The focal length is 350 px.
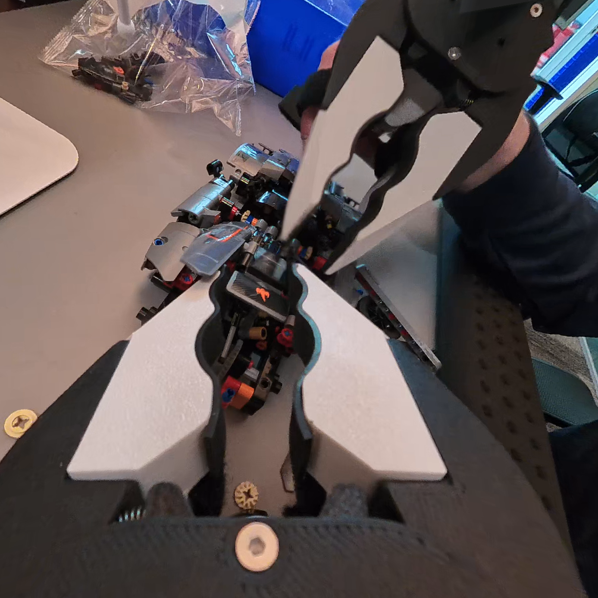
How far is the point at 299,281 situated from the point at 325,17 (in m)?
0.404

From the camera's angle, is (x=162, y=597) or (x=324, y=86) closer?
(x=162, y=597)

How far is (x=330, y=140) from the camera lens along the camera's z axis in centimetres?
17.1

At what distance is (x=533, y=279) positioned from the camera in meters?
0.369

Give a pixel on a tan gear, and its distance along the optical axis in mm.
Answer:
(245, 494), 180 mm

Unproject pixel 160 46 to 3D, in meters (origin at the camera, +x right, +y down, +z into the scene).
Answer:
(-0.133, -0.237, 0.317)

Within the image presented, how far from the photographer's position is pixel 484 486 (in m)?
0.064

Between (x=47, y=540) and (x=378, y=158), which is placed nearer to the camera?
(x=47, y=540)

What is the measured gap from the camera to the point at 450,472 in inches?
2.59

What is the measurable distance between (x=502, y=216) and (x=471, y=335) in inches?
4.37

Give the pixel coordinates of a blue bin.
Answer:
[293,26]

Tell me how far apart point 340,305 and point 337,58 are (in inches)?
5.00

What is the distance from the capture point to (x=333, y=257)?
18.5cm

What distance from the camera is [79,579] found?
0.042 meters

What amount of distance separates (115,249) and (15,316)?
7.3cm

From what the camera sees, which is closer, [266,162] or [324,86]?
[324,86]

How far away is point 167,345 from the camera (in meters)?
0.088

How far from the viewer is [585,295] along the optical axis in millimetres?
381

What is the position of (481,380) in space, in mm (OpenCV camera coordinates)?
(140, 64, 290)

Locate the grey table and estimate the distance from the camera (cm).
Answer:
(2, 317), 16.7 cm
